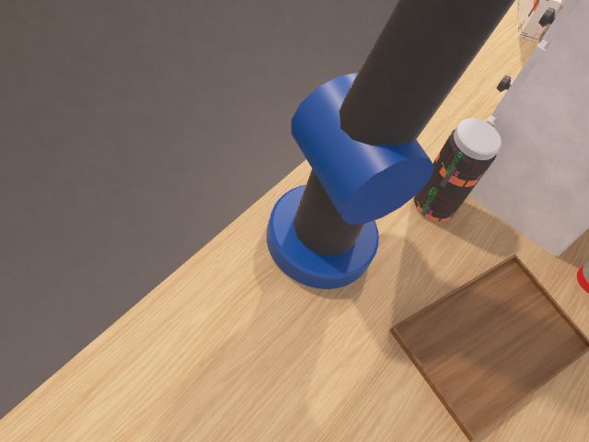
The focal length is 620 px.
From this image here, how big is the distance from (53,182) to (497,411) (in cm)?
133.7

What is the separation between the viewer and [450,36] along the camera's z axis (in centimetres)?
49.9

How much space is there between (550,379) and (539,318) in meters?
0.088

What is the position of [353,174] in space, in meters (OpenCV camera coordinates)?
(0.058, -0.045, 0.597)

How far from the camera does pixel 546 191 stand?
32.25 inches

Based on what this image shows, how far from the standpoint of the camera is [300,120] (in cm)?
64.8

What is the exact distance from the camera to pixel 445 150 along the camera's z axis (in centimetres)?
78.2

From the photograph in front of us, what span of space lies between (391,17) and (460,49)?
0.224 feet

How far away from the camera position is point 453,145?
0.768 m

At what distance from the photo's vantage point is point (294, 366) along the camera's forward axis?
710 millimetres

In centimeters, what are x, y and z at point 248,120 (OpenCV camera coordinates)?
(-14.5, -31.5, 194.0)

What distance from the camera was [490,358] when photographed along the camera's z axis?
0.763m

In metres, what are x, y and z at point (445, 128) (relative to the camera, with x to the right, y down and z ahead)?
(0.242, -0.148, 0.980)

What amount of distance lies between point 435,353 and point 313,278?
0.176 m

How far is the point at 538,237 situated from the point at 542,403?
0.796 feet

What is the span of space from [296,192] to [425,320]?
231mm

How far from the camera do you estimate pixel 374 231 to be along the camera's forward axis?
31.30 inches

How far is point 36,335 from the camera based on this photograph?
144.2 cm
